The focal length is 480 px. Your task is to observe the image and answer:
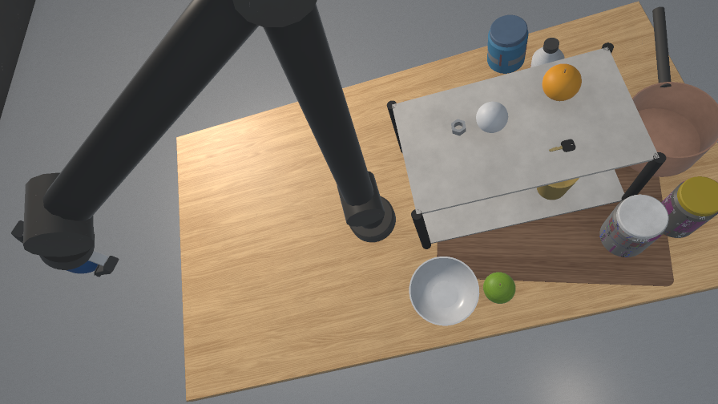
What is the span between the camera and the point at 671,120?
1.038 m

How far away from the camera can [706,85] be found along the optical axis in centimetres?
170.2

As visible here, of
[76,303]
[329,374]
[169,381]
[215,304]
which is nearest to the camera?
[215,304]

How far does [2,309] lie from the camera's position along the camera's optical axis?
201.1 centimetres

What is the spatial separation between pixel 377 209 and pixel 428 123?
0.193 metres

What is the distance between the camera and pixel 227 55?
0.494m

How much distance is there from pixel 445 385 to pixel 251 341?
746 mm

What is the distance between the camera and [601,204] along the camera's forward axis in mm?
1005

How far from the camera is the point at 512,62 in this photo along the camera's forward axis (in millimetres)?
1125

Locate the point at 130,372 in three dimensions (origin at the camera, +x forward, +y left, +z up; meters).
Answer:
(1.788, 0.845, -0.629)

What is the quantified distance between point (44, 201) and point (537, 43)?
3.545 feet

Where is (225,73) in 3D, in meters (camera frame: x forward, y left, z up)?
(2.209, 0.609, 0.587)

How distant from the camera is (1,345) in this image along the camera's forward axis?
1.950 m

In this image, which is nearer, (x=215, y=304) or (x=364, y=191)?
(x=364, y=191)

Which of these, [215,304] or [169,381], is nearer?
[215,304]

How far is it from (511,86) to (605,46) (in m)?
0.189

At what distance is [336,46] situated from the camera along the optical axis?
6.975 ft

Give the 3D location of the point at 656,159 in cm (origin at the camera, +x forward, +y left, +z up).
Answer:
(82.1, -50.4, 7.1)

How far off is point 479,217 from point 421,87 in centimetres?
37.2

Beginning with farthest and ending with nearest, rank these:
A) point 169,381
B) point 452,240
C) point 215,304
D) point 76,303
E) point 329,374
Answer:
point 76,303
point 169,381
point 329,374
point 215,304
point 452,240

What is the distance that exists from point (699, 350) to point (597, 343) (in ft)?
0.909

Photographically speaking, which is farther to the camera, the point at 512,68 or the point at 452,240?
the point at 512,68

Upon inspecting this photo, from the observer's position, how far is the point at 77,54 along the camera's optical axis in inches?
97.40
